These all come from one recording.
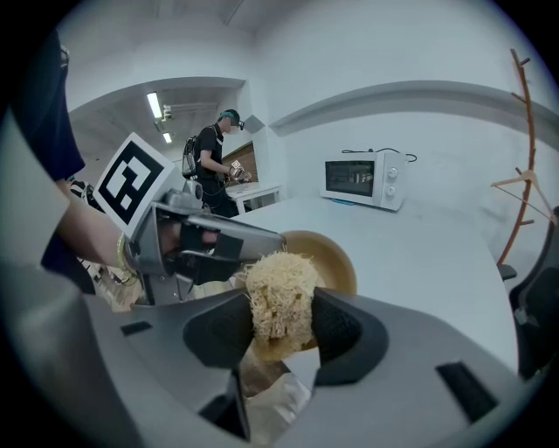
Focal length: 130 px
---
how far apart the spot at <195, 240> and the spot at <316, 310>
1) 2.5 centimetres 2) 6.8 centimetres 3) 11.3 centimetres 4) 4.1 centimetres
3) 11.3 centimetres

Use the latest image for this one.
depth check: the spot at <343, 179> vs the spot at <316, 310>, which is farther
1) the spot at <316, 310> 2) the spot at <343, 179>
2) the spot at <343, 179>

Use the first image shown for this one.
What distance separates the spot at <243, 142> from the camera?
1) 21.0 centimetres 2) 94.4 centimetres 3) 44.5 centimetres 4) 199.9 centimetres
4) 199.9 centimetres

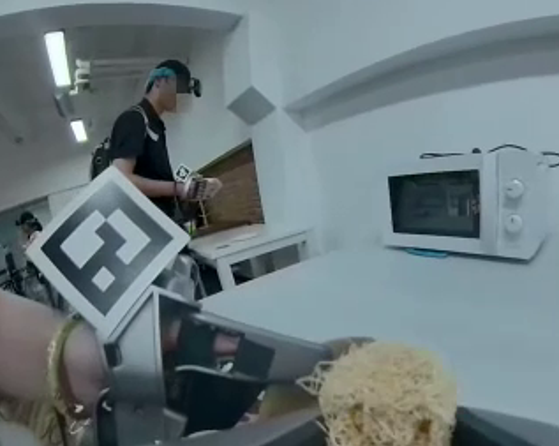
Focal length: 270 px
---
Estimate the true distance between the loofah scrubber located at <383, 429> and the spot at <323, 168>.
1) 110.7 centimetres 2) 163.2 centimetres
2) 163.2 centimetres

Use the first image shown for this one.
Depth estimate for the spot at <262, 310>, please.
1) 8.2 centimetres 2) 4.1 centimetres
1) 8.2 centimetres

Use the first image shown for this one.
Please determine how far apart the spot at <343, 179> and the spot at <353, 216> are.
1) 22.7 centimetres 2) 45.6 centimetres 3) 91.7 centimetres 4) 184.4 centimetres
1) 22.7 centimetres

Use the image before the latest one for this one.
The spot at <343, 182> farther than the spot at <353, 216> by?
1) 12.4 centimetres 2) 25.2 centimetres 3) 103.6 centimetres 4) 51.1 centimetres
1) 12.4 centimetres

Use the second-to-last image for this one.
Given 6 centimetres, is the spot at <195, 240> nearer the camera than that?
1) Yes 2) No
2) No

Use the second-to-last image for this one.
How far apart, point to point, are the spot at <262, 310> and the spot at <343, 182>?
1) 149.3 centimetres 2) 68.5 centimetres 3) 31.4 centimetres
2) 68.5 centimetres

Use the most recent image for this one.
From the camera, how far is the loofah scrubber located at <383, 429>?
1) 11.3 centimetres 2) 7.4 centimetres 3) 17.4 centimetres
2) 7.4 centimetres

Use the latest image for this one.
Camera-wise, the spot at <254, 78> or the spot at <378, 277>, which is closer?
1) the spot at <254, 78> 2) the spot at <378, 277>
2) the spot at <378, 277>

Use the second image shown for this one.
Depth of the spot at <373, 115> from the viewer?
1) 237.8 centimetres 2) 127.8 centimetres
2) 127.8 centimetres

